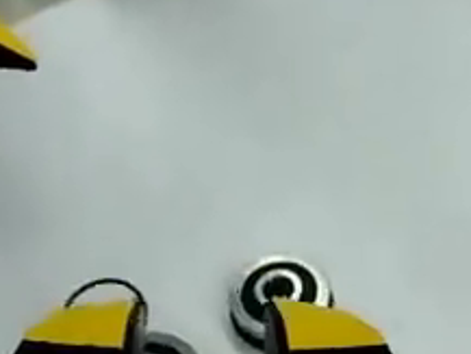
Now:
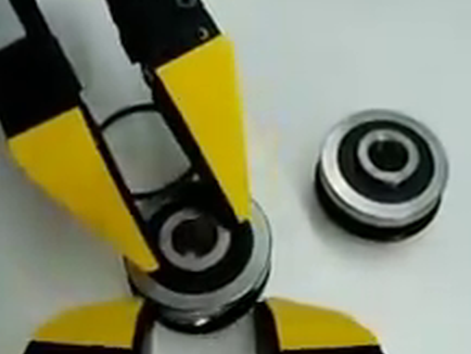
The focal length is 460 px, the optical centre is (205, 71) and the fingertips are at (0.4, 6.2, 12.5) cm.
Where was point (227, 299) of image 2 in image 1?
out of view
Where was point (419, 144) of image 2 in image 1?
[303, 275]
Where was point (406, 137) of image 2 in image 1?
[292, 272]
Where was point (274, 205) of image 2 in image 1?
[201, 342]
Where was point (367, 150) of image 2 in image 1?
[262, 287]
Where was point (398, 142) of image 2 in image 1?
[285, 277]
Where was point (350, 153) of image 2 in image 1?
[249, 292]
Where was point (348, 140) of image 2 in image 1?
[248, 282]
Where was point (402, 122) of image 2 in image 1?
[290, 260]
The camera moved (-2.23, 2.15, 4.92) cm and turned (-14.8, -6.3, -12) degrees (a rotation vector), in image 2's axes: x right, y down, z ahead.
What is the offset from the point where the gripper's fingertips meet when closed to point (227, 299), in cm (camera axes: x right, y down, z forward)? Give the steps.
Same point in image 1: out of view, so can't triangulate
Estimated depth ≈ 10.9 cm
Right of the camera ≈ 0.6 cm
Down from the camera ≈ 5.9 cm
From the fingertips = (right, down, depth) - fingertips = (0.6, 5.9, 10.9) - (0.4, 6.2, 12.5) = (0.2, -0.3, -1.6) cm
If I closed now, would that point be between the fingertips? yes
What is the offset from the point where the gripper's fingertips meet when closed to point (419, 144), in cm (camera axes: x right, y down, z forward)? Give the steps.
Same point in image 1: (303, 275)
Lens distortion: too large to triangulate
Estimated depth ≈ 13.4 cm
Right of the camera ≈ 6.8 cm
Down from the camera ≈ 2.3 cm
From the fingertips = (right, down, depth) - fingertips = (6.8, 2.3, 13.4) - (0.4, 6.2, 12.5) = (6.4, -3.9, 0.9) cm
If I closed now, would that point be between the fingertips? no
